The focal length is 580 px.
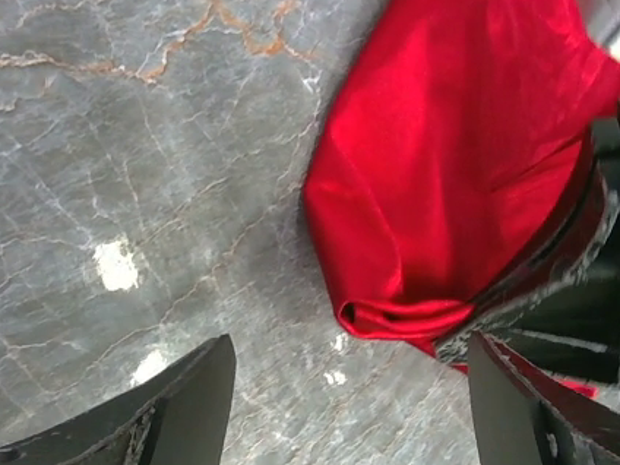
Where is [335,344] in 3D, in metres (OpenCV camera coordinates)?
(0.011, 0.046, 0.234)

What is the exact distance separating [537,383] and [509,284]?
133 millimetres

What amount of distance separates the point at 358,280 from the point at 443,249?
0.195 feet

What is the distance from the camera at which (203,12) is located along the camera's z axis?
20.3 cm

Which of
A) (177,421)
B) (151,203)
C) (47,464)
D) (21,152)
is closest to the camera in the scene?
(47,464)

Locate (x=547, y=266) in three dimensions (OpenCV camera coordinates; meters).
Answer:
(0.090, 0.013, 0.210)

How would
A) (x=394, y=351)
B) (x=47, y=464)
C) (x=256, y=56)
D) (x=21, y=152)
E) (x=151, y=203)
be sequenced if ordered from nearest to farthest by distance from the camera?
(x=47, y=464) → (x=21, y=152) → (x=151, y=203) → (x=256, y=56) → (x=394, y=351)

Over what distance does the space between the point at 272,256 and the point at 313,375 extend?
0.052 metres

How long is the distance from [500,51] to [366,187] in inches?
4.20

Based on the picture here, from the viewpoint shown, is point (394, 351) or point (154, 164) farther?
point (394, 351)

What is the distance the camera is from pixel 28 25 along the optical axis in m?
0.172

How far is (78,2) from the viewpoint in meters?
0.180

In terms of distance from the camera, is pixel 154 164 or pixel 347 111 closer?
pixel 154 164

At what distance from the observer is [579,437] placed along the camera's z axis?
7.6cm

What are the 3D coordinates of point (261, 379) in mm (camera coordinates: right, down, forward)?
(-18, 55, 214)

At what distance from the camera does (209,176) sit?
0.203 meters

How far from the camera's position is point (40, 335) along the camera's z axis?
0.561 ft

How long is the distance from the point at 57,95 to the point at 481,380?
143 millimetres

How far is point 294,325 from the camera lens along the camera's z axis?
0.223 meters

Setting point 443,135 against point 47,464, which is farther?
point 443,135

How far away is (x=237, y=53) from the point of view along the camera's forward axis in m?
0.210

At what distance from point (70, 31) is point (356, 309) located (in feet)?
0.432

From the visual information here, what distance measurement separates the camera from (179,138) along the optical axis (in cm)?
19.7
